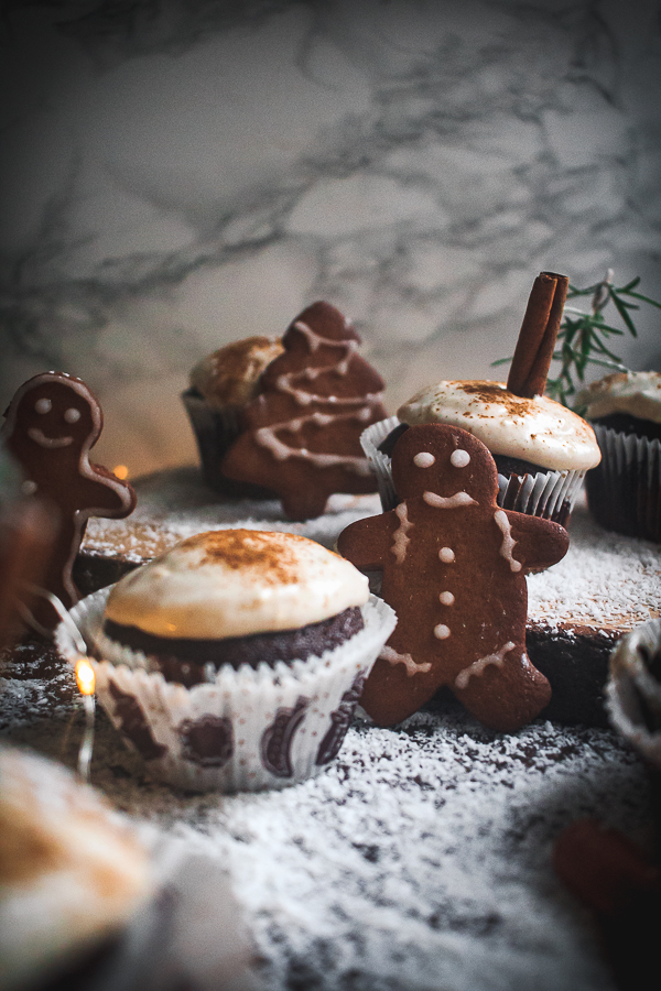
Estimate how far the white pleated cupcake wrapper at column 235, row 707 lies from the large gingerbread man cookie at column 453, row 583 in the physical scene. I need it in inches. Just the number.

2.7

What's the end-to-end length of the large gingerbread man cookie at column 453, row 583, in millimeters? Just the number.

77

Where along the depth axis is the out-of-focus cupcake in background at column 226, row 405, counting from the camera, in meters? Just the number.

0.343

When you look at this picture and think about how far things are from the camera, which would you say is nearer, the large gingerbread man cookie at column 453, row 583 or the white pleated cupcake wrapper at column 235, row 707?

white pleated cupcake wrapper

